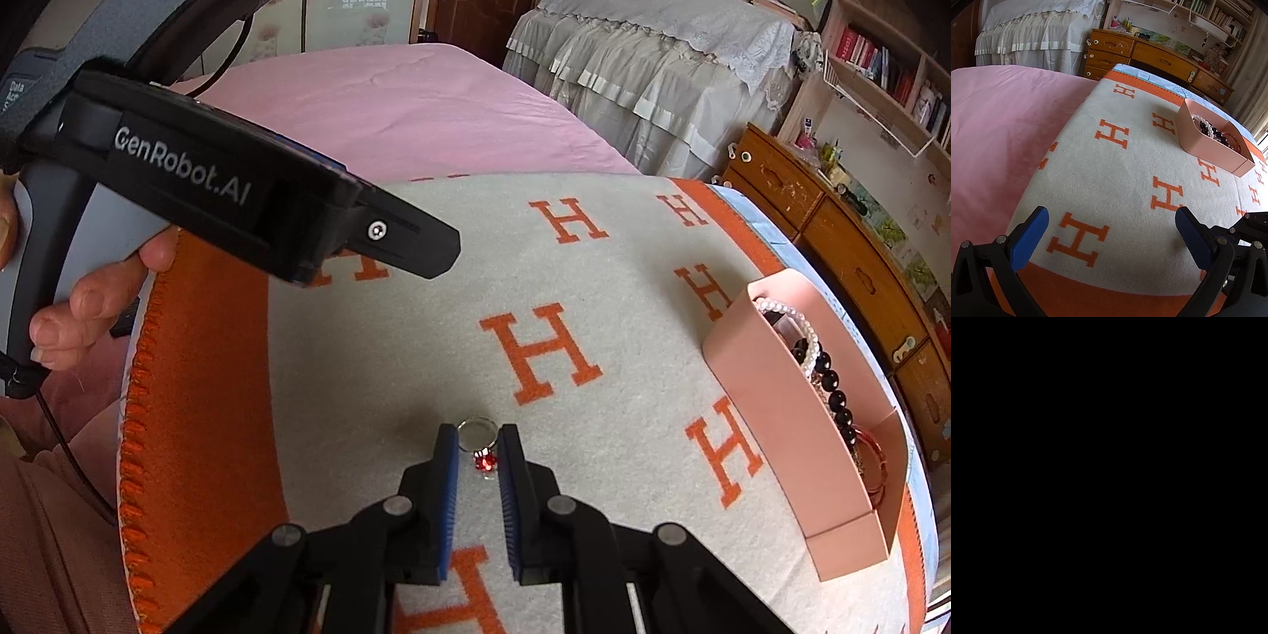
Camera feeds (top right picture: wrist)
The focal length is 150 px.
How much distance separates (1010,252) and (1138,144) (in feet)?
0.65

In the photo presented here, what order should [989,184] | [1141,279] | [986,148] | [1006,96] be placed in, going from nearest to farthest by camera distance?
[1141,279] → [989,184] → [986,148] → [1006,96]

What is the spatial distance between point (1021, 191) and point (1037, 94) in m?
0.36

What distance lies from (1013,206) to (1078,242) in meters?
0.19

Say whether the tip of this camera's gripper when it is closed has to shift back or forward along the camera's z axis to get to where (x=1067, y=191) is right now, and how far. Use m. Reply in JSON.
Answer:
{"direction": "forward", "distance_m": 0.022}

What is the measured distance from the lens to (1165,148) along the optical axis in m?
0.22

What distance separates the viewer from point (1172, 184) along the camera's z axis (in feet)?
0.60

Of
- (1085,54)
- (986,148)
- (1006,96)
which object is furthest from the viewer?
(1085,54)

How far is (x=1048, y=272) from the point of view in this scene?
0.10 meters

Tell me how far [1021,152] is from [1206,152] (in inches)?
15.06

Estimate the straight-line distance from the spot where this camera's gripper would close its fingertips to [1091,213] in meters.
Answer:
0.03

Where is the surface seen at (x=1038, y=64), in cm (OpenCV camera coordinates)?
(-61.8, -82.7, 101.1)

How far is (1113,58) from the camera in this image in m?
0.97

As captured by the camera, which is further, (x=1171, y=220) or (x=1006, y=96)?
(x=1006, y=96)

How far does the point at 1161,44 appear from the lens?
3.493 ft

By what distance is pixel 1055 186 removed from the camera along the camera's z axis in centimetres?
15.1

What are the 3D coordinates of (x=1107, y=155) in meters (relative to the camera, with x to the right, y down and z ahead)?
(-0.002, -0.004, 0.190)

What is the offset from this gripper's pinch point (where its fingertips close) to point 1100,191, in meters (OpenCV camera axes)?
(-0.010, -0.006, 0.030)

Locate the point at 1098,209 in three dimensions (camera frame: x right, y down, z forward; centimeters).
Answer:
(-1.1, 5.2, 14.6)

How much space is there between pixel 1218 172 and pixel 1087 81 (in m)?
0.57

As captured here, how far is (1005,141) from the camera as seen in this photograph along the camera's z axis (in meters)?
0.32

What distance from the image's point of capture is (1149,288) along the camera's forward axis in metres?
0.10

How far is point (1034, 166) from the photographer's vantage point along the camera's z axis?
298 mm

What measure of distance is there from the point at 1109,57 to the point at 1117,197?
45.40 inches

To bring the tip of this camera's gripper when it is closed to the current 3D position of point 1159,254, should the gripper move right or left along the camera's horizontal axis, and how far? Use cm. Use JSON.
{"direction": "right", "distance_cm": 5.1}

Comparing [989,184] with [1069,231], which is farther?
[989,184]

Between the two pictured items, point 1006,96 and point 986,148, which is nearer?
point 986,148
